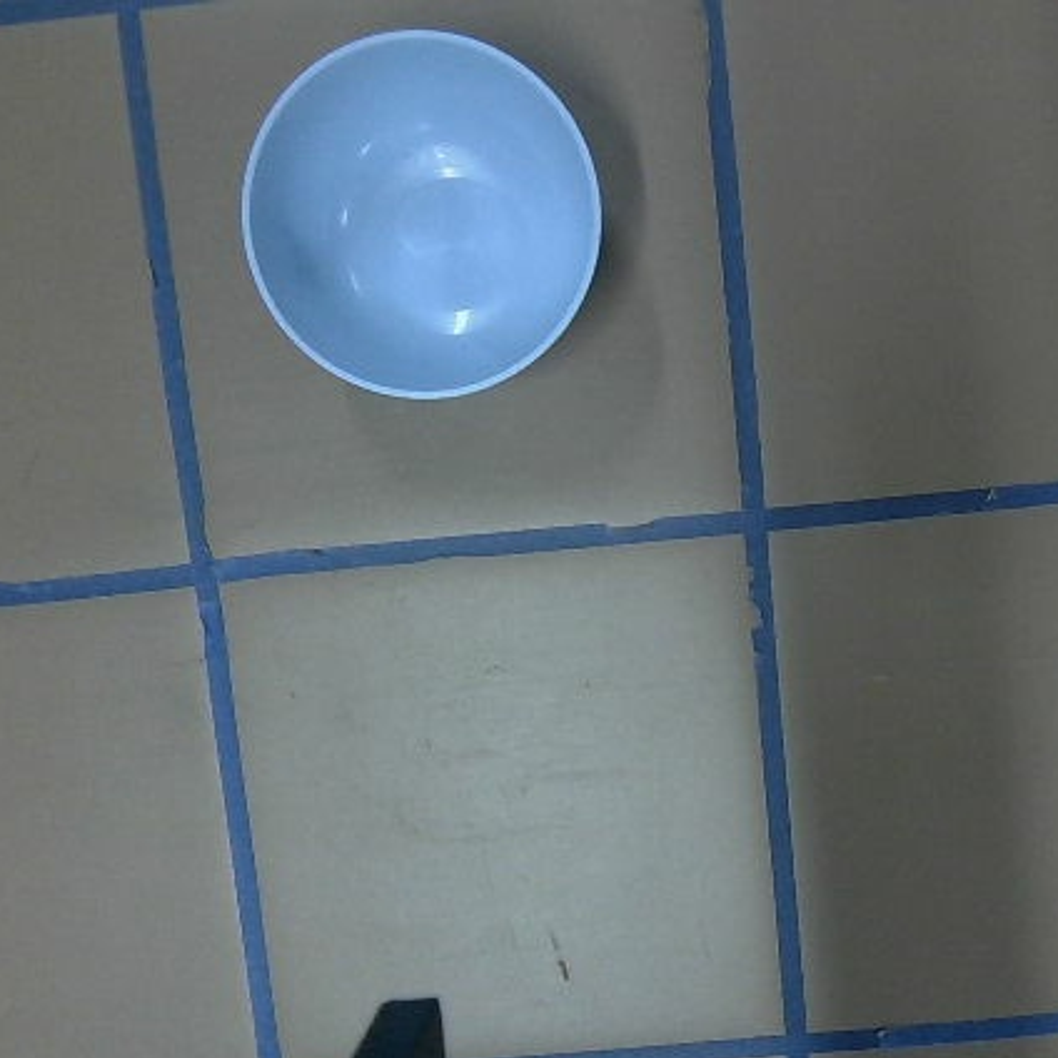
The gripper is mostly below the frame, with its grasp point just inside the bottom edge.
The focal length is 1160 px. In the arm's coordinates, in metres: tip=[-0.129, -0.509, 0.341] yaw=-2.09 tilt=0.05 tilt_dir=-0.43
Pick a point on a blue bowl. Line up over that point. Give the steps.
Blue bowl: pixel (420, 175)
Where the gripper would land: (738, 680)
Gap right in the picture ≈ -0.127 m
Gap up in the picture ≈ 0.213 m
Picture right, in the arm's axes = (cos(yaw), sin(yaw)) = (cos(-2.09), sin(-2.09)) = (-0.496, -0.868)
Picture up, in the arm's axes = (-sin(yaw), cos(yaw)) = (0.868, -0.496)
Move = gap right × picture right + gap up × picture up = -0.127 × (-0.496, -0.868) + 0.213 × (0.868, -0.496) = (0.248, 0.005) m
Target = tip + move = (-0.129, -0.509) + (0.248, 0.005) = (0.119, -0.504) m
Distance to move = √(0.248² + 0.005²) = 0.248 m
Lined up before moving (within 0.02 m)? 0.248 ≥ 0.02, so no
